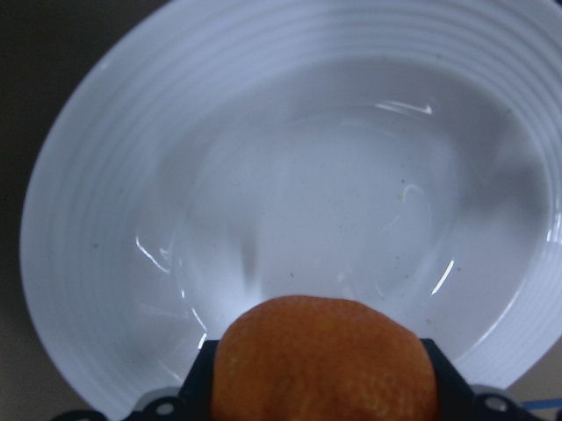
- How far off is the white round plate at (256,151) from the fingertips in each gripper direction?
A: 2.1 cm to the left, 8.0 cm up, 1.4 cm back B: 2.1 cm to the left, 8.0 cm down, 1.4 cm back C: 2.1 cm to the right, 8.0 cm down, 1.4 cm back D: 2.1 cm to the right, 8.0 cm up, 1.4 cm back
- A: 2.1 cm to the left, 8.0 cm up, 1.4 cm back
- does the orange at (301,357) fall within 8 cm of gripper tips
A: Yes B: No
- A: Yes
